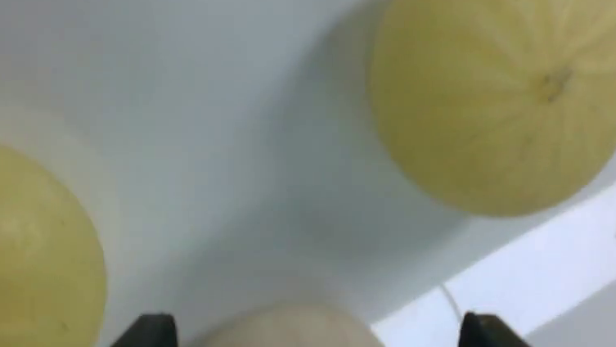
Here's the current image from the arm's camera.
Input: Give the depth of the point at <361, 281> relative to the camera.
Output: 18 centimetres
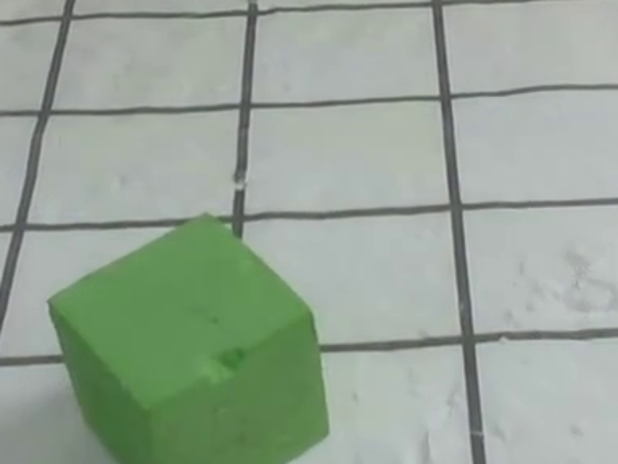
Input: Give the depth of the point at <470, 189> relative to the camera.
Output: 32 centimetres
